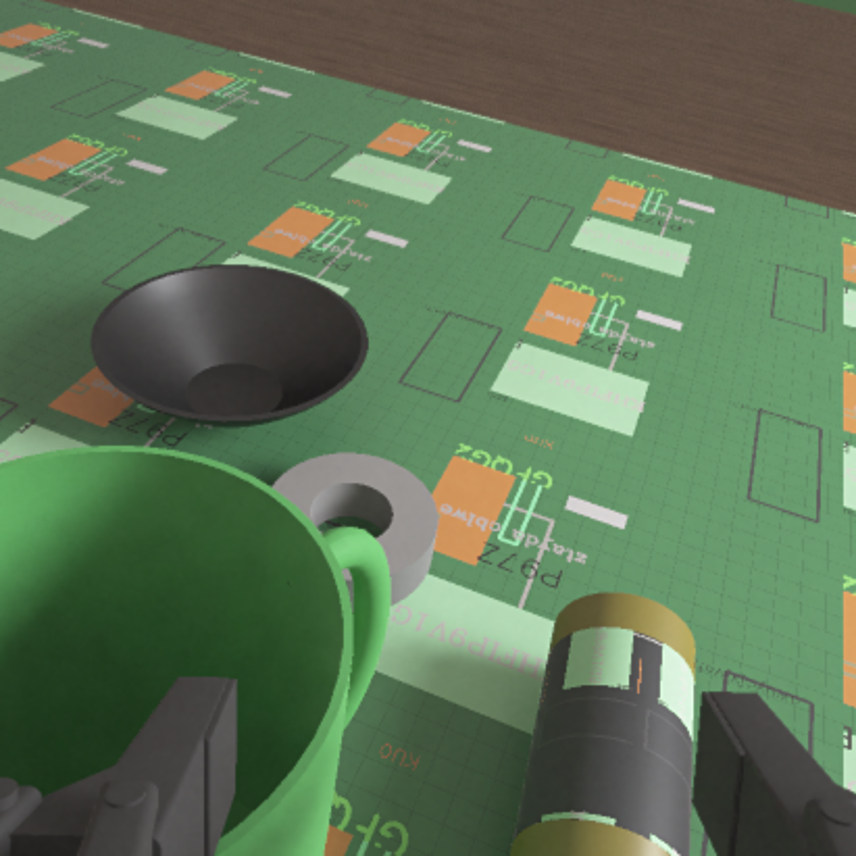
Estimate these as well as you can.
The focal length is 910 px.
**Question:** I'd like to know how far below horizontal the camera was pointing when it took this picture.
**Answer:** 40 deg.

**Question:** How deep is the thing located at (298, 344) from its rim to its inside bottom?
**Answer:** 3.3 cm.

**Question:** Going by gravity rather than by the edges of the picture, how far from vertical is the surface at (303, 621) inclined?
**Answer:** 1 deg.

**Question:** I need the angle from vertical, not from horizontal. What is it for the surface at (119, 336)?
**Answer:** 43 deg.

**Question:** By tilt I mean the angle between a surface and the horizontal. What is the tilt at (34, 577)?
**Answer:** 89 deg.

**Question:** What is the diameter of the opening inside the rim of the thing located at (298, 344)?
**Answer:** 11.4 cm.

